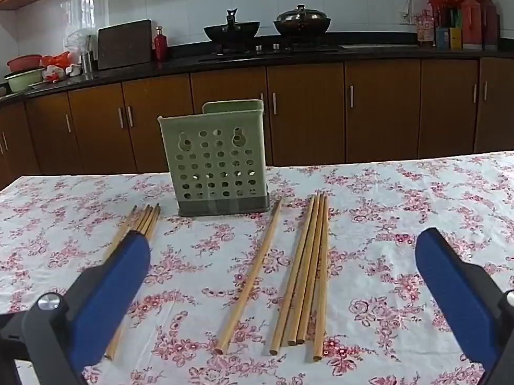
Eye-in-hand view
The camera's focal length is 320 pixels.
Camera-to-pale green perforated utensil holder near x=214, y=149 range? Round it. Reply in plain English. Answer: The pale green perforated utensil holder near x=214, y=149 lies at roughly 39 centimeters from the camera.
Camera-to-wooden chopstick near x=226, y=337 range? Round it. Reply in plain English. Answer: The wooden chopstick near x=226, y=337 lies at roughly 23 centimeters from the camera.
Would you say the pale green perforated utensil holder near x=214, y=149 is wider than 27 centimeters? Answer: No.
